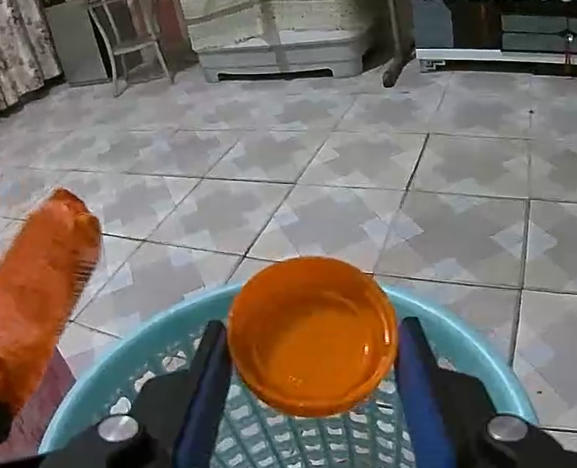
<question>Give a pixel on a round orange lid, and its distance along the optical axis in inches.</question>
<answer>(313, 347), 5.2in</answer>
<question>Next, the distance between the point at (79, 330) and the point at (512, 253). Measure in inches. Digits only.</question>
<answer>37.1</answer>
